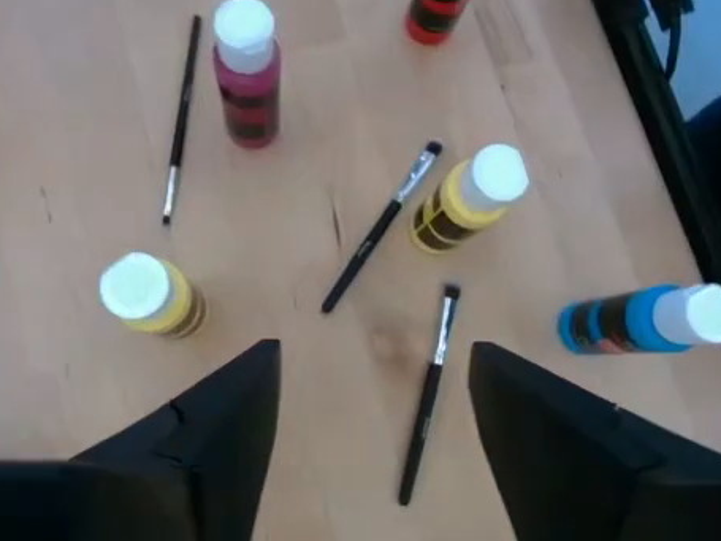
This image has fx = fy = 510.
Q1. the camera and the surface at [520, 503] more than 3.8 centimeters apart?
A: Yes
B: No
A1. A

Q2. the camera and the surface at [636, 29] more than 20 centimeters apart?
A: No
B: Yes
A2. B

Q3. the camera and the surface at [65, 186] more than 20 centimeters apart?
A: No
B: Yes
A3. B

